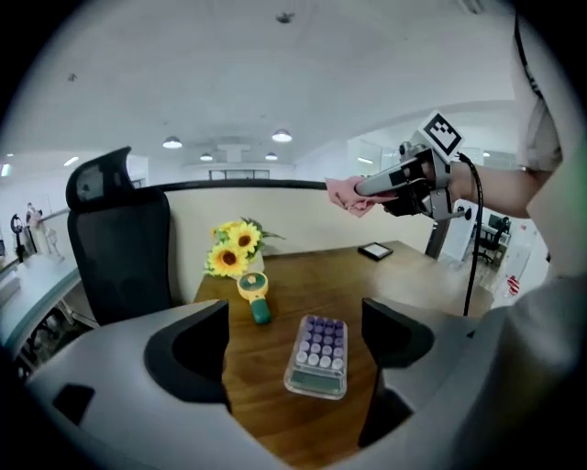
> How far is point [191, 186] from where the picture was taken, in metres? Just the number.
0.394
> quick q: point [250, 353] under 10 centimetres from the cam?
no
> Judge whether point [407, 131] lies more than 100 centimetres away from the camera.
yes
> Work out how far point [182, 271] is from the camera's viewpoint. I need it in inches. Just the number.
18.1
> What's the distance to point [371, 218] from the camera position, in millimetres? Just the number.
655
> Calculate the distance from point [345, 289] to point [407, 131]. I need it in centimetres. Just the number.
437.6
